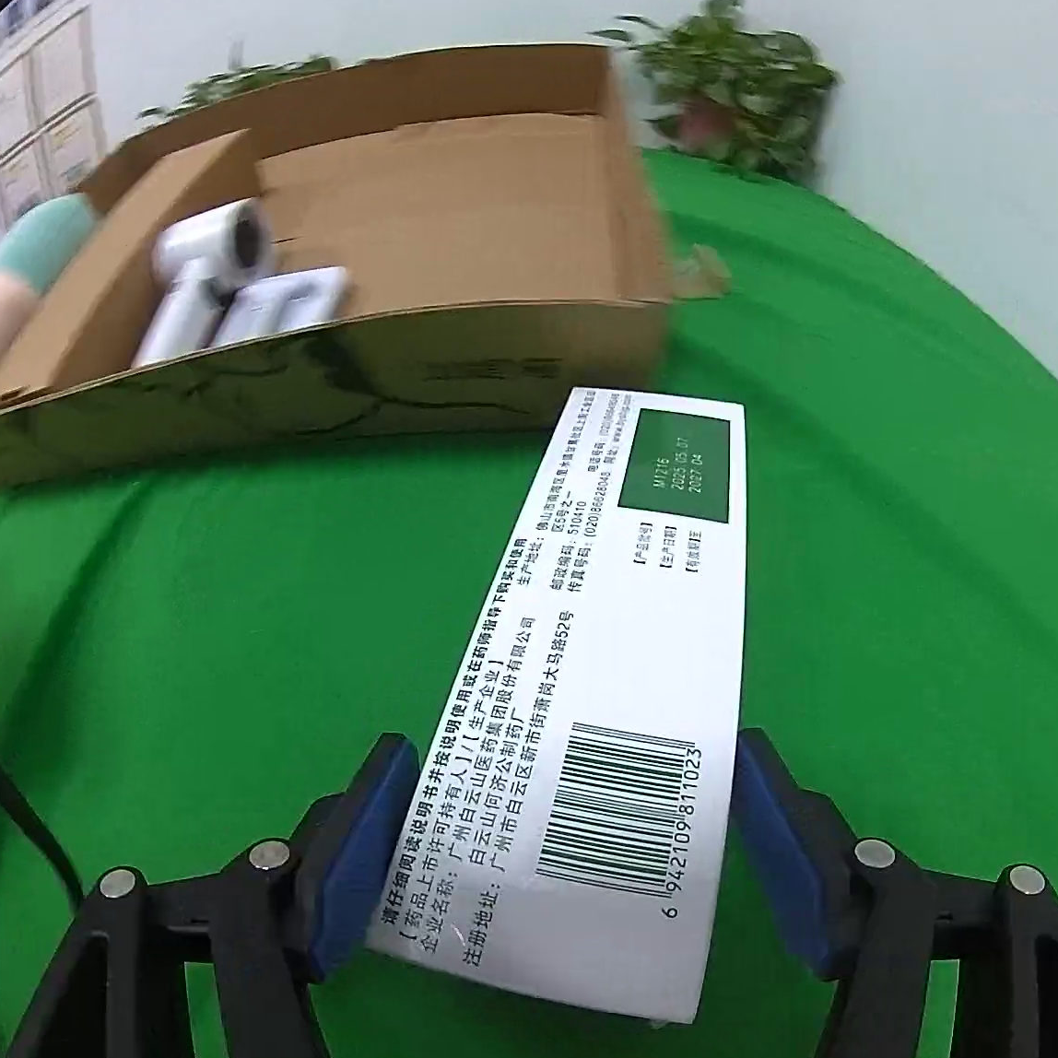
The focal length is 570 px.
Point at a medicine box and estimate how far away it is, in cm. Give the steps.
Pixel: (598, 680)
Opposite edges: (459, 668), (738, 721)
Size in pixels = √((738 - 459)² + (721 - 668)²) = 284 px
Real size ≈ 5.7 cm
Distance = focal length × real size / size in pixels = 570 × 5.7 / 284 = 11.4 cm
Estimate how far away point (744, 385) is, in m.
0.254
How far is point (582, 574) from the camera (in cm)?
12.8
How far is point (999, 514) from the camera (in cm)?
20.9
